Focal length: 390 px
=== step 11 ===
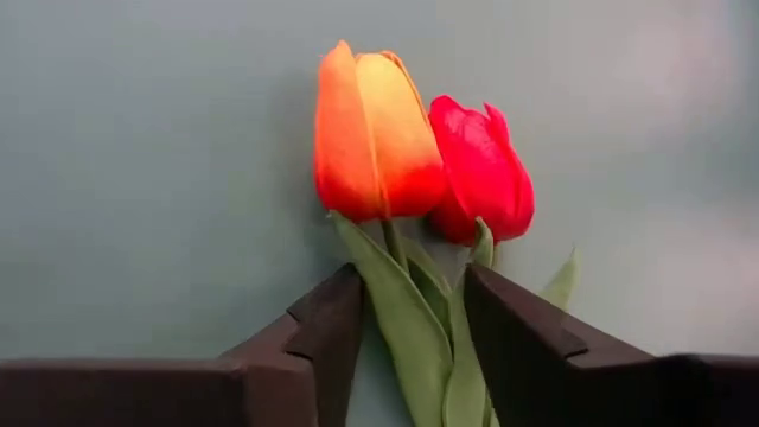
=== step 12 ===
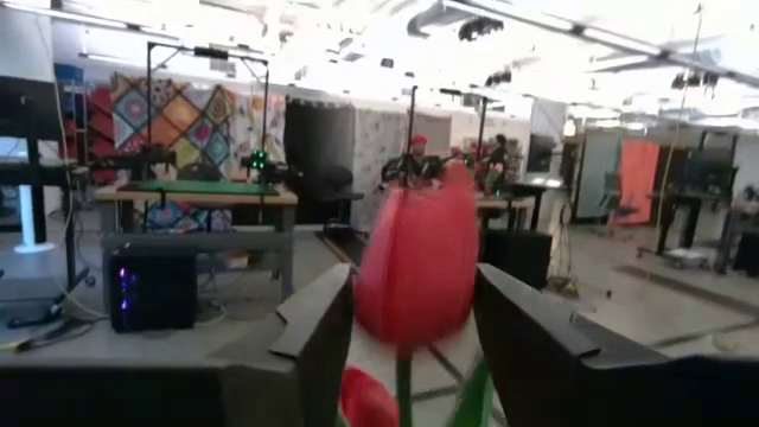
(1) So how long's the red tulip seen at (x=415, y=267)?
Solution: 42 mm
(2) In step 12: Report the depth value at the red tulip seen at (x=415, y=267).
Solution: 96 mm
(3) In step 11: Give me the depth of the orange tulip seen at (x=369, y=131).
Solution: 86 mm
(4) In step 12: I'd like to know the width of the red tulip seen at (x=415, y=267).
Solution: 29 mm
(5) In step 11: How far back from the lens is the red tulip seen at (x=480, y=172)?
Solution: 100 mm
